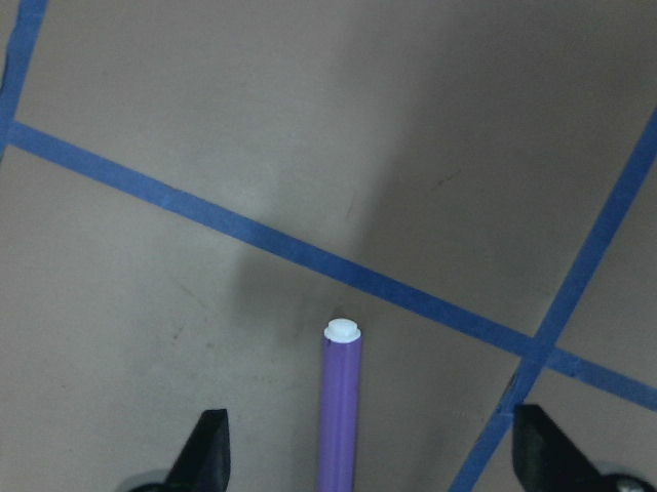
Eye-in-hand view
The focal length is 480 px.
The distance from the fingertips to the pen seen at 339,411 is 4.7 centimetres.
